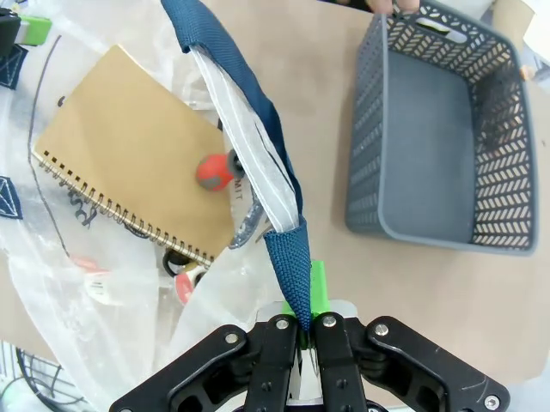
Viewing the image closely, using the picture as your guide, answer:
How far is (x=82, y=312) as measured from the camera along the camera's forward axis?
30.6 cm

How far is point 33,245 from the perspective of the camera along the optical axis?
300mm

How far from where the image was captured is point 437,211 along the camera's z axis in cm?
37.7

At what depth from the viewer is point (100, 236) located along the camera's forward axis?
32.5 cm

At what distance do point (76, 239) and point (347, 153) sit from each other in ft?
1.159

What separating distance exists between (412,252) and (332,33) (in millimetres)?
342

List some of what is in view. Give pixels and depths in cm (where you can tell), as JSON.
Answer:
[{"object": "dark grey mesh basket", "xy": [430, 154]}, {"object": "tan spiral notebook", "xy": [130, 172], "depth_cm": 23.8}, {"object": "navy handle", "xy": [267, 114]}]

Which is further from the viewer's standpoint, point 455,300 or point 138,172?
point 455,300

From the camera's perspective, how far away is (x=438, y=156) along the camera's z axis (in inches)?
15.09

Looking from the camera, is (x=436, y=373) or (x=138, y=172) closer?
(x=436, y=373)

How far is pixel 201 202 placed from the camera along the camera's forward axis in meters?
0.284

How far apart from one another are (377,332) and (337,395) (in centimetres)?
3.2

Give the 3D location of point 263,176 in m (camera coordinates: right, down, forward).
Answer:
(-0.006, -0.014, 0.119)

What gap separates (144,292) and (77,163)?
0.172 metres

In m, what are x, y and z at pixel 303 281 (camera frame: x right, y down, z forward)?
(0.009, 0.026, 0.113)

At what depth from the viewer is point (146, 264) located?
326 mm

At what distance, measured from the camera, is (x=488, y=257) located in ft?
1.300

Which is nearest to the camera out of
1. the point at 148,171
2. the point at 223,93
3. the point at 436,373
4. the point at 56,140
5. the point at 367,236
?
the point at 436,373
